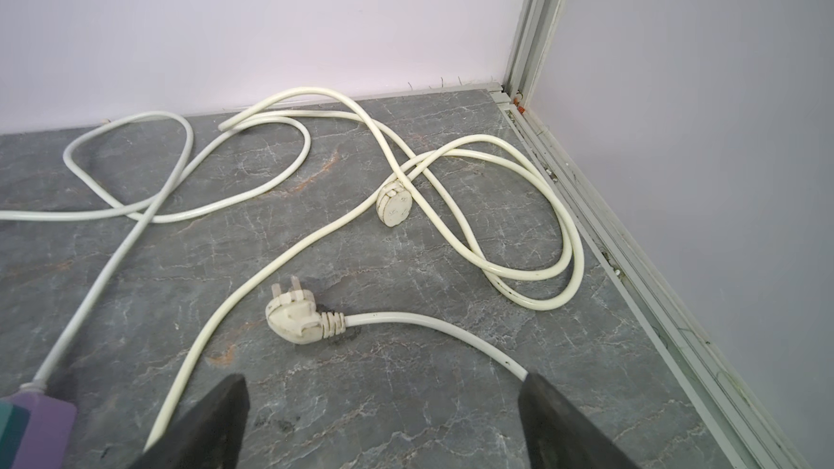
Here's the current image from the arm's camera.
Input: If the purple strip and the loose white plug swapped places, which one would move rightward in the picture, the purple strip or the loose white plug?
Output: the purple strip
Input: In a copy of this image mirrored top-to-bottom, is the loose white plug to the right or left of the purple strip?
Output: right
